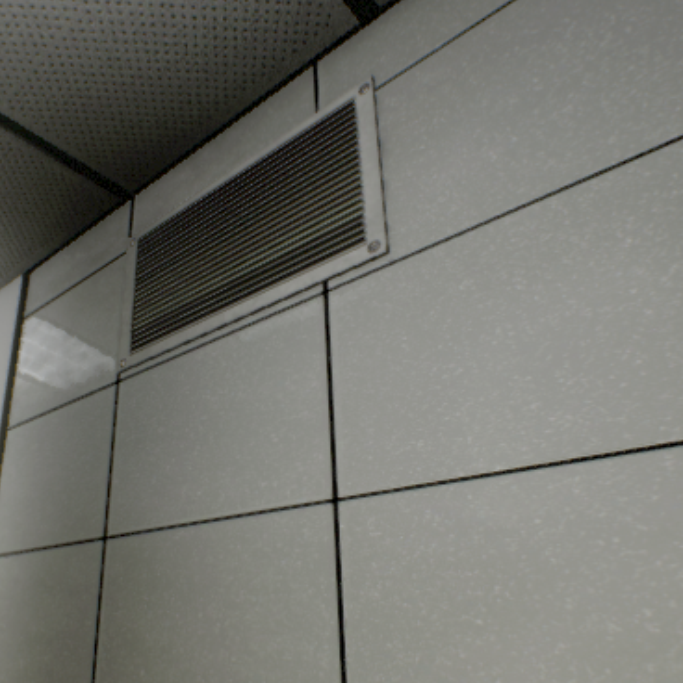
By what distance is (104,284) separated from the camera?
6.73 feet

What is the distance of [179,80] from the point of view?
170 cm

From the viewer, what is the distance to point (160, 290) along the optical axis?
1788 mm

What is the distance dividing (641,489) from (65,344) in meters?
1.89

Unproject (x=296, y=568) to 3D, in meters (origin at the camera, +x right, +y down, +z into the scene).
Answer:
(-0.10, 0.48, 1.19)

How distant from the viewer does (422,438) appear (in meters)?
1.13

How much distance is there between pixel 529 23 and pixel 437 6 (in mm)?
274

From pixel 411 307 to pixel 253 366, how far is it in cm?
44

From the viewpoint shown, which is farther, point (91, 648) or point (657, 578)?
point (91, 648)

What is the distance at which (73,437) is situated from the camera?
187 centimetres

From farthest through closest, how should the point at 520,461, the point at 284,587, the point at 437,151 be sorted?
1. the point at 437,151
2. the point at 284,587
3. the point at 520,461

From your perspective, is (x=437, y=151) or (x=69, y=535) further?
(x=69, y=535)

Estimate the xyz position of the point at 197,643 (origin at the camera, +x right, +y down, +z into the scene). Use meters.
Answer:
(-0.33, 0.70, 1.27)

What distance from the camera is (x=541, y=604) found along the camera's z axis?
913mm

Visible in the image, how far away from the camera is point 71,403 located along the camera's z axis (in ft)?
6.36

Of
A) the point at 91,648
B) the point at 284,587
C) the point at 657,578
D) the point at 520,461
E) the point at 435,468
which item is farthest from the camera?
the point at 91,648

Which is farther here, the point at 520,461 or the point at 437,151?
the point at 437,151

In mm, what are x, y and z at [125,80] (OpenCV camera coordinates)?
(-608, -712, 1684)

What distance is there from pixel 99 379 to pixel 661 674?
1.67 metres

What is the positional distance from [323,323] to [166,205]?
2.94ft

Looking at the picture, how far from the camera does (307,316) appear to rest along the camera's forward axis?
4.65ft

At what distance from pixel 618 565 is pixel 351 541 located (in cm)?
47

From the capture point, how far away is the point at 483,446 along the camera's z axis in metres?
1.06
